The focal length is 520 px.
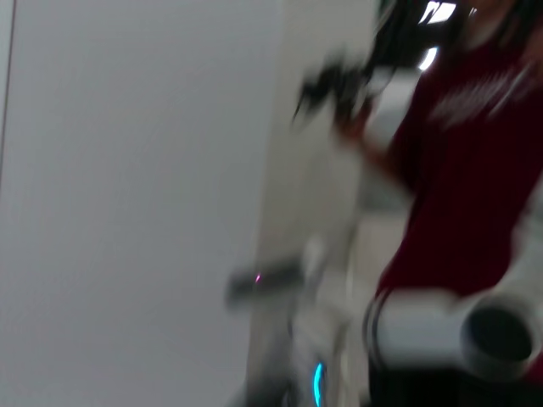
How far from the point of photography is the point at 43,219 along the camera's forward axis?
73.2 cm

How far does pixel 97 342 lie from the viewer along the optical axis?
2.498 ft

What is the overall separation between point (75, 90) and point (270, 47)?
0.28 m

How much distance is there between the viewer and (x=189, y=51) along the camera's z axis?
728 mm

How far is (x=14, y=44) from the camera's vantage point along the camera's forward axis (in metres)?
0.70

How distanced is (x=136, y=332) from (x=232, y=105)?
363 mm

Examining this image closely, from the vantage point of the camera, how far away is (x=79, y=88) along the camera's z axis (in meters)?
0.72

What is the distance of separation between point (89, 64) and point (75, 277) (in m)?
0.30

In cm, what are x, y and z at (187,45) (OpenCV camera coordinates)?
(-10.9, -22.4, 72.6)

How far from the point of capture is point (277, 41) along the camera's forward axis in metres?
0.74

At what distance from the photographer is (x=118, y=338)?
2.509 feet

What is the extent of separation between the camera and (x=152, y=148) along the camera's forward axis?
0.74m

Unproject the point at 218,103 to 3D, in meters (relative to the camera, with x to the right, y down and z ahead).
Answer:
(-0.068, -0.147, 0.743)

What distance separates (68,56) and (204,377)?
0.50 m

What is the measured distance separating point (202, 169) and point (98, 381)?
13.71 inches

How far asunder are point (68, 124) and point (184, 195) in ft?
0.61

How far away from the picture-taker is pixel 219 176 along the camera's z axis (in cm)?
75.6

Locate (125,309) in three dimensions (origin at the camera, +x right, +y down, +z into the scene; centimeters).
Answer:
(-20.5, 15.2, 76.1)
